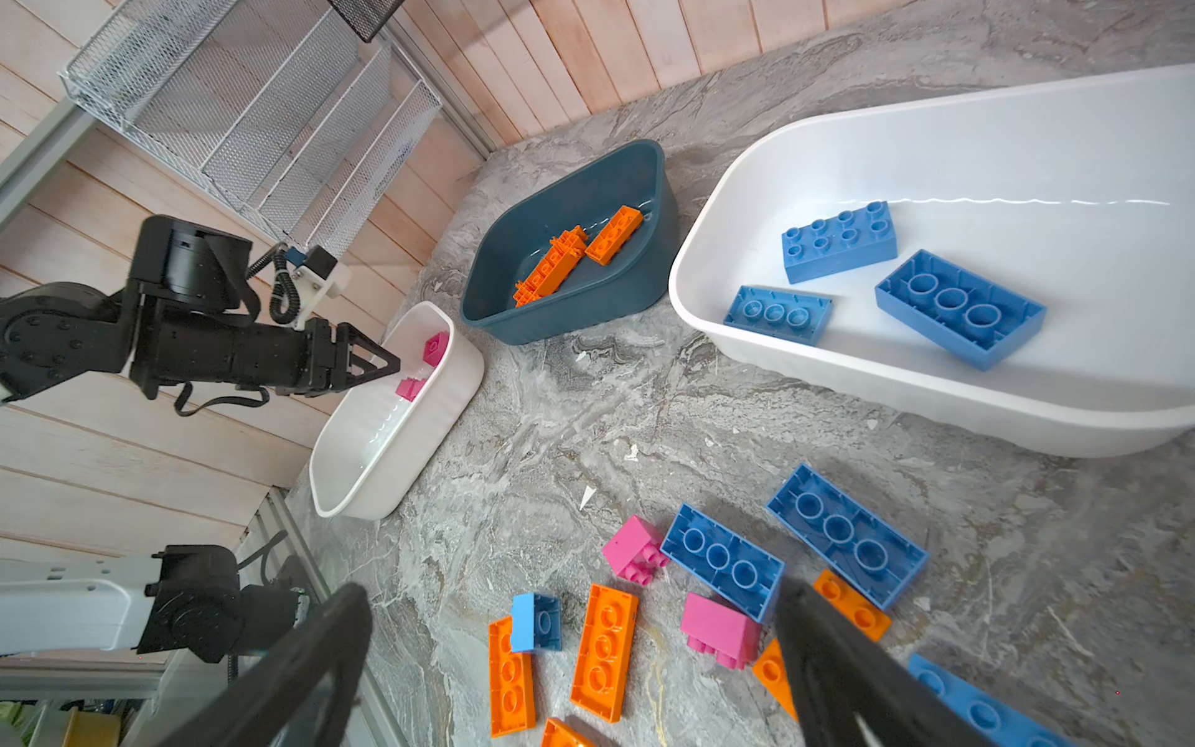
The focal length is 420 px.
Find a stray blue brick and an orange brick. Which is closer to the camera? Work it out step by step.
Stray blue brick: at (861, 546), depth ~ 20.6 cm
Orange brick: at (599, 680), depth ~ 25.9 cm
Comparison: 20.6 < 25.9
Closer: stray blue brick
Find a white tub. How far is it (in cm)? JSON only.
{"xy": [1039, 182], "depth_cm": 23.1}
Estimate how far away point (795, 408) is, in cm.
27.1
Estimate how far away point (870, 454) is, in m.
0.236
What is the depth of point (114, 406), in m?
0.586
